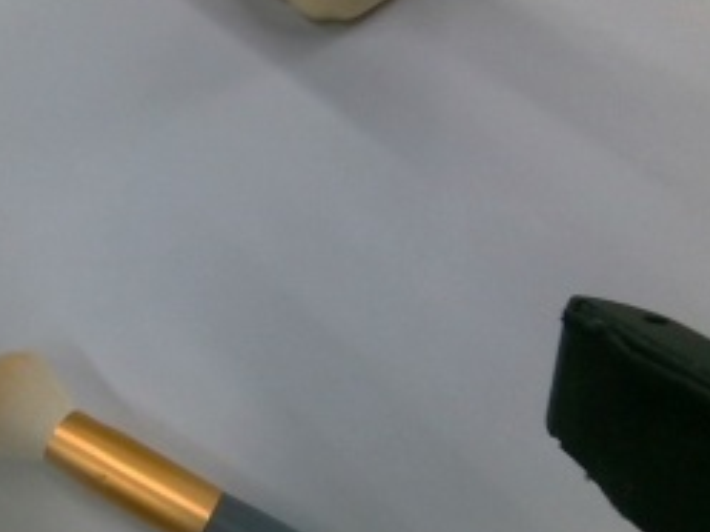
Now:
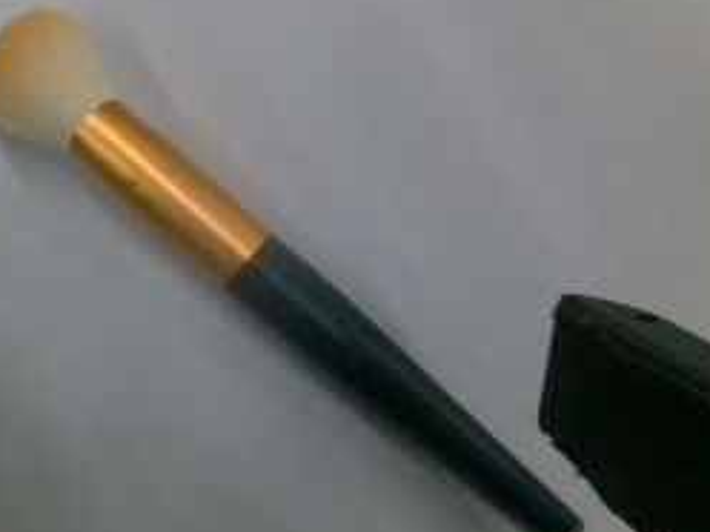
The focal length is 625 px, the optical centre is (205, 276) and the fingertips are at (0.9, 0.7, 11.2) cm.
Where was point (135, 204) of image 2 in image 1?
[106, 494]
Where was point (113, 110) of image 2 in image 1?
[75, 419]
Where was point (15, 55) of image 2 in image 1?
out of view
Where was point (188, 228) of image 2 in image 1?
[155, 506]
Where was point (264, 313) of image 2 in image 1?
out of view
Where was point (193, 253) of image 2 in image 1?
[162, 527]
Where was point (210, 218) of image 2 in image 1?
[171, 493]
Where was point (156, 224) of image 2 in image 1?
[126, 509]
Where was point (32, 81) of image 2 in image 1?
[7, 412]
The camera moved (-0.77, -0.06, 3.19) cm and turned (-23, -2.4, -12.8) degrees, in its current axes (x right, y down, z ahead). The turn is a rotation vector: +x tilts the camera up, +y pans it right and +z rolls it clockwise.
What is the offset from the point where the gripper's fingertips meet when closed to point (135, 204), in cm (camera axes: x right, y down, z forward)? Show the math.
Same point in image 1: (106, 494)
Lens distortion: small, but there's too little parallax to triangulate reliably
Estimated depth ≈ 14.0 cm
Right of the camera = (x - centre x) × depth / focal length = (135 - 205) × 14.0 / 625 = -1.6 cm
Down from the camera = (y - centre y) × depth / focal length = (204 - 276) × 14.0 / 625 = -1.6 cm
From the fingertips = (right, down, depth) - fingertips = (-1.6, -1.6, 14.0) - (0.9, 0.7, 11.2) = (-2.5, -2.3, 2.8) cm
Between the fingers? no
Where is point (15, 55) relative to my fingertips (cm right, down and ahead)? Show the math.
Same point in image 1: out of view, so can't triangulate
Estimated depth ≈ 13.0 cm
Right of the camera = (x - centre x) × depth / focal length = (15 - 205) × 13.0 / 625 = -4.0 cm
Down from the camera = (y - centre y) × depth / focal length = (55 - 276) × 13.0 / 625 = -4.6 cm
From the fingertips = (right, down, depth) - fingertips = (-4.0, -4.6, 13.0) - (0.9, 0.7, 11.2) = (-4.9, -5.3, 1.8) cm
Between the fingers? no
